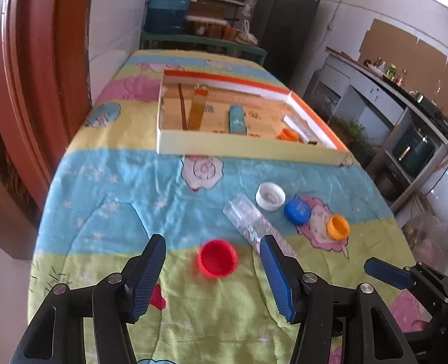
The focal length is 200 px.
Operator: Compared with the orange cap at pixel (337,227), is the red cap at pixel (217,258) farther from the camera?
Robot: nope
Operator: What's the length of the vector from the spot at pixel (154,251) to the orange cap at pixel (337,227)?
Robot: 20.9 centimetres
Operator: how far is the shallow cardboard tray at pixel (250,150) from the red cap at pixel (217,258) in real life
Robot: 14.3 centimetres
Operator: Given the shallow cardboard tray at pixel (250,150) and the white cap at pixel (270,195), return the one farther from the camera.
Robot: the shallow cardboard tray
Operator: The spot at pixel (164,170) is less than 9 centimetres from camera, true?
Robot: nope
